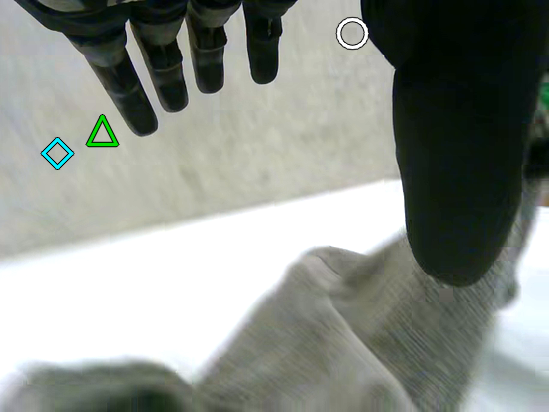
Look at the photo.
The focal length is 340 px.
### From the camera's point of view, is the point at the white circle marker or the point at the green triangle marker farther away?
the point at the white circle marker

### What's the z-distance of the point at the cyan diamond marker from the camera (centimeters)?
61.9 cm

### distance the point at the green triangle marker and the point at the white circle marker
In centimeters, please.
63.0 cm

